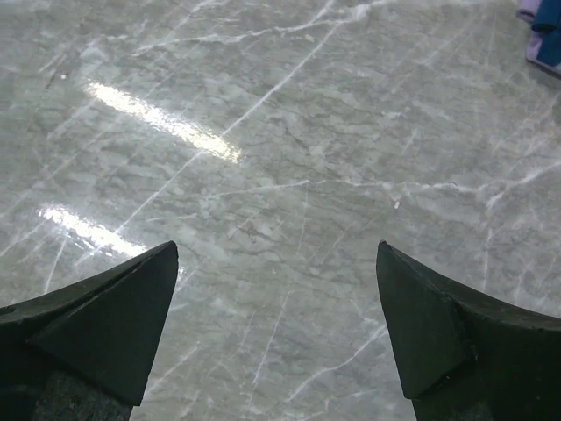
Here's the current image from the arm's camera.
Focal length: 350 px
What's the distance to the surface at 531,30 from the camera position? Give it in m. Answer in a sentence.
The camera's distance to the surface at 531,30 comes out to 0.326 m.
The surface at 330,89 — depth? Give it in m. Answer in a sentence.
The camera depth at the surface at 330,89 is 0.320 m.
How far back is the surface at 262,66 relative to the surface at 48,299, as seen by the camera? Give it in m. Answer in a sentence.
Relative to the camera, the surface at 262,66 is deeper than the surface at 48,299 by 0.233 m.
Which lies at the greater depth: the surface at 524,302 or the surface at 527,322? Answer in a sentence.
Of the surface at 524,302 and the surface at 527,322, the one with the larger depth is the surface at 524,302.
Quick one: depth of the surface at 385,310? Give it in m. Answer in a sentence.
In camera coordinates, the surface at 385,310 has a depth of 0.136 m.
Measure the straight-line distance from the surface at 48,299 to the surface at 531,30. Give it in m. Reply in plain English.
Straight-line distance, the surface at 48,299 to the surface at 531,30: 0.425 m.
